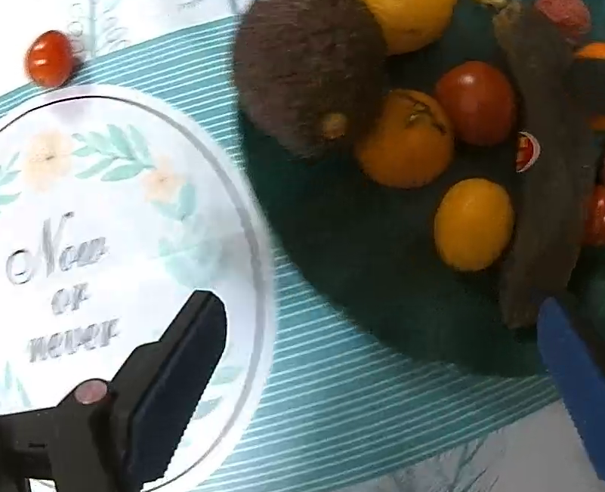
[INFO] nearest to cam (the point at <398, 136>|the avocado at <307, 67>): avocado at <307, 67>
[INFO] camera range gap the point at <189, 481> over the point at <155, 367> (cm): 9.1
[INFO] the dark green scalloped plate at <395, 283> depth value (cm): 17.7
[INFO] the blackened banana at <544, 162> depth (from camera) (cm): 16.3
